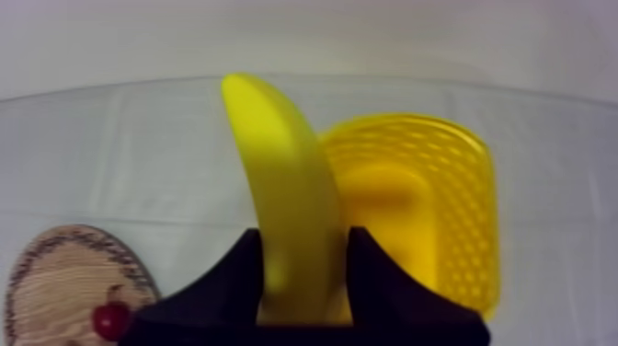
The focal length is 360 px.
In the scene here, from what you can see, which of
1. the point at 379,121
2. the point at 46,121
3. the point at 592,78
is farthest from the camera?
the point at 46,121

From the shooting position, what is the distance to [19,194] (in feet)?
1.344

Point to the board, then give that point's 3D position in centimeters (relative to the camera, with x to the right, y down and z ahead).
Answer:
[55,277], at (-35.7, 14.0, 37.3)

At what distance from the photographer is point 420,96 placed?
0.447 meters

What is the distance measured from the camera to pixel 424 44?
0.405 metres

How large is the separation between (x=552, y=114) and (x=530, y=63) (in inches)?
3.60

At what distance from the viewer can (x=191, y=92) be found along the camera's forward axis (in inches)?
17.73

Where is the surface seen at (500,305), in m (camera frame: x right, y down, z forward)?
(0.215, 0.156, 0.365)

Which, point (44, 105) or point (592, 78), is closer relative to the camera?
point (592, 78)

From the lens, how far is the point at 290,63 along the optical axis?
0.442m

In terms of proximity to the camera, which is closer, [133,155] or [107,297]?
[107,297]

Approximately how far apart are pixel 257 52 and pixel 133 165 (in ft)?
0.709

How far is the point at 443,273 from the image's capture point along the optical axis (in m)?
0.363

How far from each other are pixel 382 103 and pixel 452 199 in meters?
0.154

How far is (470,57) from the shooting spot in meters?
0.413

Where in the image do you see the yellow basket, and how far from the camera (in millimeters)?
(441, 202), 382 millimeters

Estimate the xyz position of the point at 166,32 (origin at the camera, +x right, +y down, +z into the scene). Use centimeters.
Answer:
(-18.9, -17.6, 39.0)

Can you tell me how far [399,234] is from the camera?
0.390 m

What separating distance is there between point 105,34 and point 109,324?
0.358m

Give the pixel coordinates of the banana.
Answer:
(276,156)
